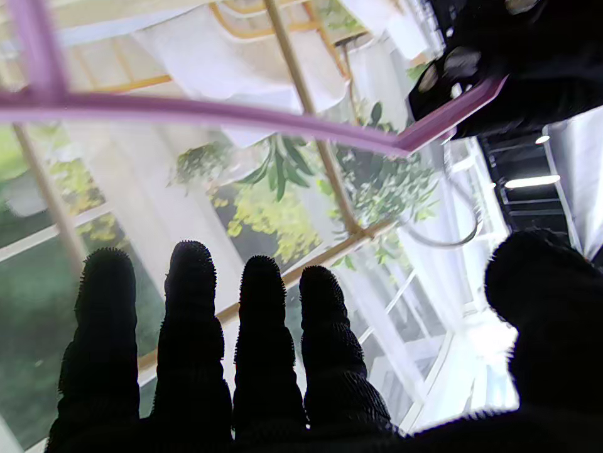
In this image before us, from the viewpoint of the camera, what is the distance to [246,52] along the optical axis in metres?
0.584

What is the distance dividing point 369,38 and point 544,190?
4793mm

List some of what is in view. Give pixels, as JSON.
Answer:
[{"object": "pink bar", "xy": [171, 113]}]

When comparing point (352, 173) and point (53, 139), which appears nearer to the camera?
point (53, 139)

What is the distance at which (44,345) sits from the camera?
37.8cm

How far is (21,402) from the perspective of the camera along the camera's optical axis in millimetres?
361

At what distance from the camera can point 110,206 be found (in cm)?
43.6

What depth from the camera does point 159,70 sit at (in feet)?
1.656

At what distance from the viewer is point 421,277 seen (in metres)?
0.804

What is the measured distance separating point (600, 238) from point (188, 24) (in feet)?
5.776

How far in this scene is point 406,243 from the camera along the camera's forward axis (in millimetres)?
794

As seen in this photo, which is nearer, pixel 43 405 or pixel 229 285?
pixel 43 405

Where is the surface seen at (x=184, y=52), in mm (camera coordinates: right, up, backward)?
(-184, 272, -527)

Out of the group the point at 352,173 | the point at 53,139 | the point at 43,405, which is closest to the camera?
the point at 43,405

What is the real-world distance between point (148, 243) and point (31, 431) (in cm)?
24.9

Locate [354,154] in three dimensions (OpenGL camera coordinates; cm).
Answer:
(10.7, 14.8, -71.4)

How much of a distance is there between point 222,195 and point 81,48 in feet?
0.908

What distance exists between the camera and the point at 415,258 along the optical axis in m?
0.806
